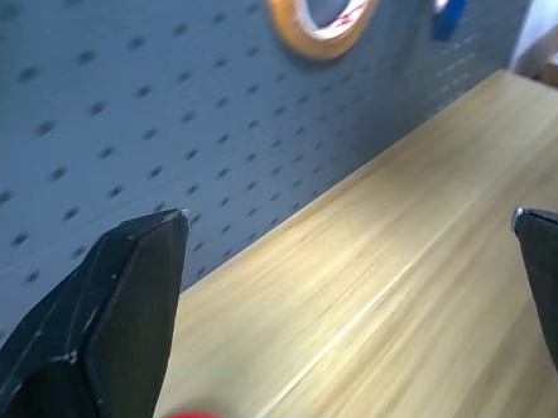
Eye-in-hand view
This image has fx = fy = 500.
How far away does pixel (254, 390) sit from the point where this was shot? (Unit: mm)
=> 287 millimetres
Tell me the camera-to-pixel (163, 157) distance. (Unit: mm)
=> 268 millimetres
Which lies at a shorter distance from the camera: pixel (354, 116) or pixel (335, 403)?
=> pixel (335, 403)
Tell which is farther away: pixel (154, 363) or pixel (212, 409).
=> pixel (212, 409)
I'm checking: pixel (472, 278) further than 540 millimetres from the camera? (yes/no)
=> no
